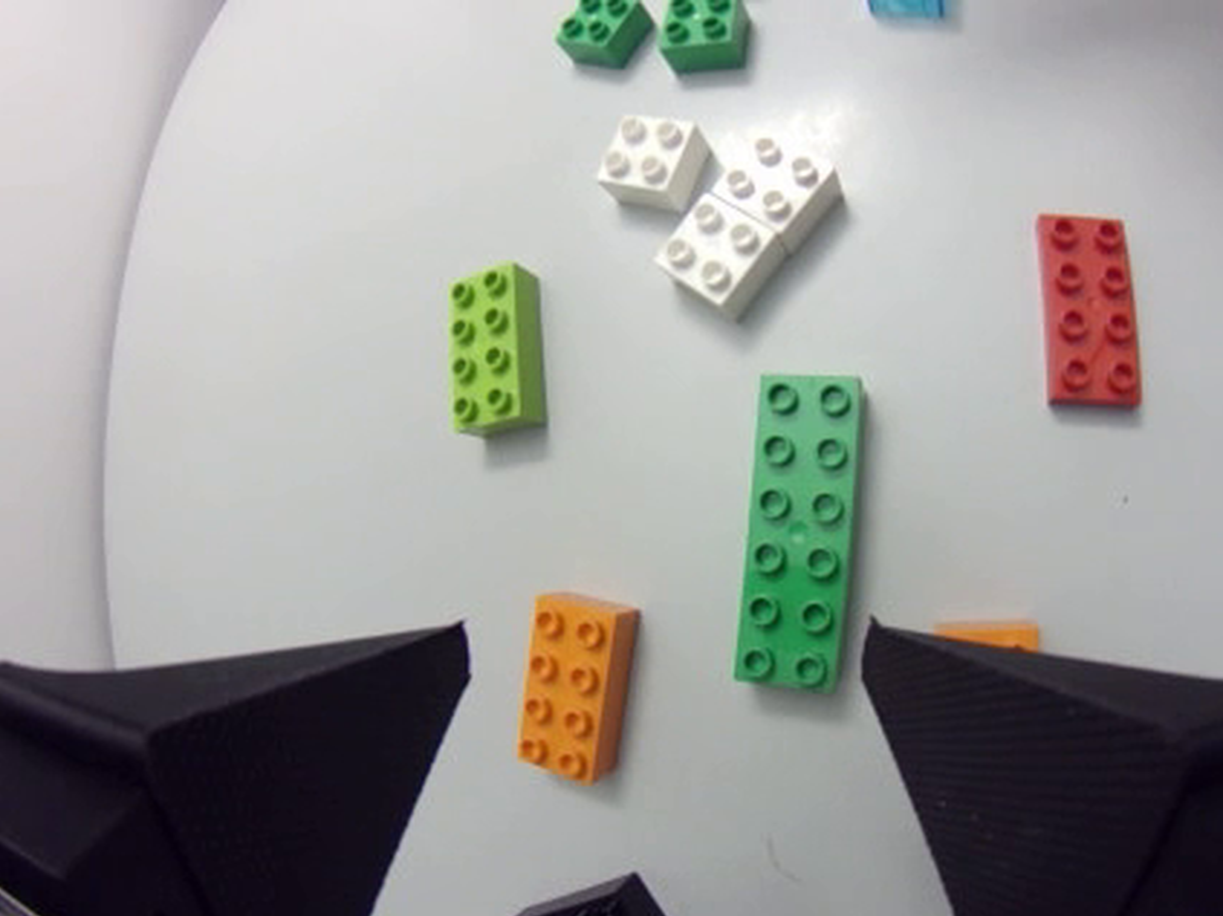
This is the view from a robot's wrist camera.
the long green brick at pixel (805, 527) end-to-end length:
9.5 centimeters
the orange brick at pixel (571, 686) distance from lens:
21.1 centimeters
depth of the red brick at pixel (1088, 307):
16.9 centimeters
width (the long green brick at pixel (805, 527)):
3.2 centimeters
